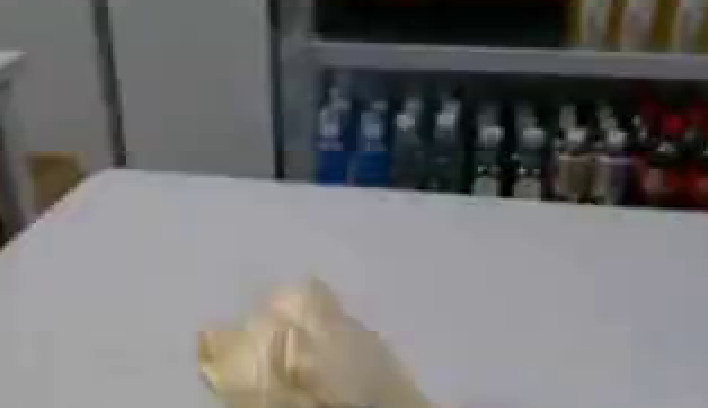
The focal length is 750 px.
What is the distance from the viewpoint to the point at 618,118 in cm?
141.7

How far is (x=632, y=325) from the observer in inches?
17.67

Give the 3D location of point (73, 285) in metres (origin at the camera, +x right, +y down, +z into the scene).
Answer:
(-0.183, 0.053, 0.471)

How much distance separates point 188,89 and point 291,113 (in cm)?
79.8

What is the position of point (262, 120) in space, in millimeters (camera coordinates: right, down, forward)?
(-252, -225, 2039)

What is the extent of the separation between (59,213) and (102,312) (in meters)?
0.153

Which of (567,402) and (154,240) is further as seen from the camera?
(154,240)

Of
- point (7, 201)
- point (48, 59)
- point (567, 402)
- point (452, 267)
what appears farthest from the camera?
point (48, 59)

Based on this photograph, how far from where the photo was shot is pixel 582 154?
1.333 m

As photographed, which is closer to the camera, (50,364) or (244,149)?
(50,364)

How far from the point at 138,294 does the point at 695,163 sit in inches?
44.21

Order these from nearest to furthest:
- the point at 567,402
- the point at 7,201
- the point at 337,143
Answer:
the point at 567,402 < the point at 7,201 < the point at 337,143

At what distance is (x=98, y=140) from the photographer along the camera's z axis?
213.5 cm

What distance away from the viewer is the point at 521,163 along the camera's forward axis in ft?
4.476

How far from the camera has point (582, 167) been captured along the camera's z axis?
4.378 ft

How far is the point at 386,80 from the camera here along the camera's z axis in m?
1.565

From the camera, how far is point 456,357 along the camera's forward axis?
0.414m

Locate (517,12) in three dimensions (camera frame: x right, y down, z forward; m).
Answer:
(0.272, -0.320, 1.292)

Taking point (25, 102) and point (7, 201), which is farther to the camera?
point (25, 102)

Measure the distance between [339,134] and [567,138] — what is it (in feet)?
1.329

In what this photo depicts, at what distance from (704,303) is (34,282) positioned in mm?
426

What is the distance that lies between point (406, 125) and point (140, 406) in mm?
1026

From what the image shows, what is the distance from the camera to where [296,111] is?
135.9cm
